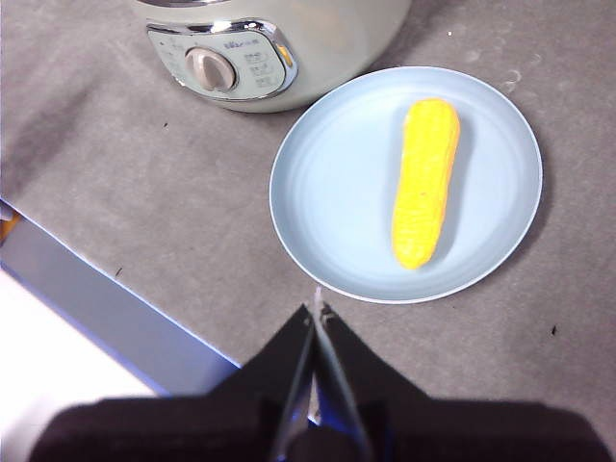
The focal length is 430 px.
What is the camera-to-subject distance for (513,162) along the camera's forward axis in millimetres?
319

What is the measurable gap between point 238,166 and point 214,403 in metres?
0.357

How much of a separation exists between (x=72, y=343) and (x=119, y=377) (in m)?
0.062

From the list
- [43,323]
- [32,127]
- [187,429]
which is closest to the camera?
[187,429]

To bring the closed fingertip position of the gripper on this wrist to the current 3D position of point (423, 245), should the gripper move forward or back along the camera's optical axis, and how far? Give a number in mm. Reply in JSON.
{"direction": "forward", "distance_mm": 156}

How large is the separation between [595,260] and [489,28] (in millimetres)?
222

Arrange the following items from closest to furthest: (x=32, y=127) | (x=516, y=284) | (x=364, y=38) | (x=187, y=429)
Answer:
(x=187, y=429) → (x=516, y=284) → (x=364, y=38) → (x=32, y=127)

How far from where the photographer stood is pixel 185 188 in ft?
1.331

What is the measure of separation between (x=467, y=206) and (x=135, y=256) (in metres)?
0.285

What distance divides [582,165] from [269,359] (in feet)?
1.012

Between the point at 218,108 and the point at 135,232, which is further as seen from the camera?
the point at 218,108

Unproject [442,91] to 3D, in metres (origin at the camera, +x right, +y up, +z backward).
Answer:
(0.103, 0.112, -0.355)

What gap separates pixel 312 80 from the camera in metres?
0.356

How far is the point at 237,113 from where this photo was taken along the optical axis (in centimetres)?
42.5

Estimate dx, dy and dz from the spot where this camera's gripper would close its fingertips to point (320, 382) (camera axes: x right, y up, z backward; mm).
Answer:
(1, -13, 24)

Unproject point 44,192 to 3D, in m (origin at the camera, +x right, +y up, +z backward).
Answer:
(-0.282, 0.039, -0.454)

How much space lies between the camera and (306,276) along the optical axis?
13.29 inches

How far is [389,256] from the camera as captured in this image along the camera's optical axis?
12.66 inches

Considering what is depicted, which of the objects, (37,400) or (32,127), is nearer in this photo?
(37,400)

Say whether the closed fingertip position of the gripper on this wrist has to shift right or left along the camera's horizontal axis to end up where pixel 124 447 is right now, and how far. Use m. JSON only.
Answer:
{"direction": "left", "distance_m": 0.023}

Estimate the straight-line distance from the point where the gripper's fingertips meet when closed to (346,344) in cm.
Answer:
3.4

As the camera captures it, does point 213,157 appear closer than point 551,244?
No

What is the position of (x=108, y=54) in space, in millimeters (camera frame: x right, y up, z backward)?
(-246, 208, -518)

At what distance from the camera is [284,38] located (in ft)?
1.034

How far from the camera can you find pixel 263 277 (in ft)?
1.139

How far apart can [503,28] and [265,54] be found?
0.215 meters

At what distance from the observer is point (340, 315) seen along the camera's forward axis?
31.8 cm
